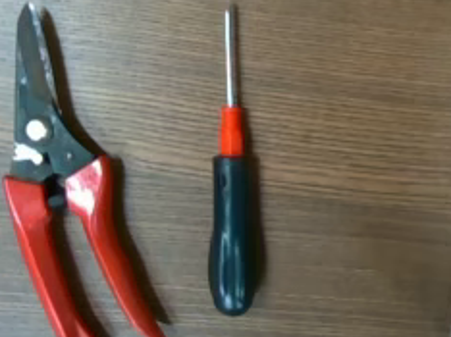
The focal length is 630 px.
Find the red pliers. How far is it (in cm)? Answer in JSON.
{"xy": [62, 176], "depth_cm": 29.3}
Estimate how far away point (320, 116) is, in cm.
30.5
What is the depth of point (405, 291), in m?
0.311
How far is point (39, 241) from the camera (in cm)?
29.3
